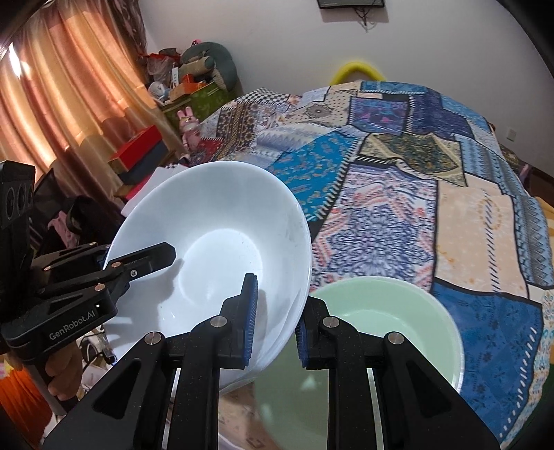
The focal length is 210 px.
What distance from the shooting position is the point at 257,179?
119 millimetres

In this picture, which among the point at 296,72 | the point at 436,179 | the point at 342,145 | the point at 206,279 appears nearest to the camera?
the point at 206,279

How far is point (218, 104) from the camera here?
4.287 ft

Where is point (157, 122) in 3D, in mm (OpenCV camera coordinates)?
(-851, -806, 1288)

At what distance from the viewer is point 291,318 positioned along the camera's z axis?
7.9cm

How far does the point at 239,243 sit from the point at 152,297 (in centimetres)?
7.4

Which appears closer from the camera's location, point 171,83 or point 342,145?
point 342,145

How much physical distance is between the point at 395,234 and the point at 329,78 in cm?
136.2

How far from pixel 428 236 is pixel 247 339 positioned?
254 mm

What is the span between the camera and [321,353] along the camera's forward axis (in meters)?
0.062

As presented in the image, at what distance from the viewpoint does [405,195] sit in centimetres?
26.2

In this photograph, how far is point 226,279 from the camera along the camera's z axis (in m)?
0.129

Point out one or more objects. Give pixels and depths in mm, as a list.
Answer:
- pale green bowl (391, 318): 165 mm

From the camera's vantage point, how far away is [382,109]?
19.50 inches

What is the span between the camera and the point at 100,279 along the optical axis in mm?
86

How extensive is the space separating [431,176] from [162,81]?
1903 mm

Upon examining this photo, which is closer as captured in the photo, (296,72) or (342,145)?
(342,145)

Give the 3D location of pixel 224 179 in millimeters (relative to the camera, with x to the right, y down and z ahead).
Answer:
(-29, -32, 130)
